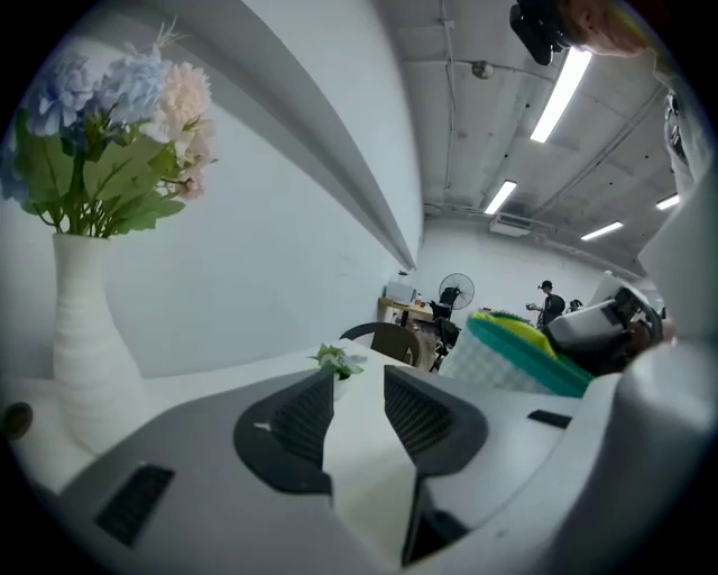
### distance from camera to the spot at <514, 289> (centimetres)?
It's 368.6 centimetres away.

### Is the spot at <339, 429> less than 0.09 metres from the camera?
No.

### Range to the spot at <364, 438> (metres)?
Estimated at 0.180 metres.

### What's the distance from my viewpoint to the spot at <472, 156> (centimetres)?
The camera is 211.3 centimetres from the spot at <472, 156>.

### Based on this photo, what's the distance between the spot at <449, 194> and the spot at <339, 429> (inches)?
Close to 178.2 inches.

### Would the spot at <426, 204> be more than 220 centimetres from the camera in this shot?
Yes.

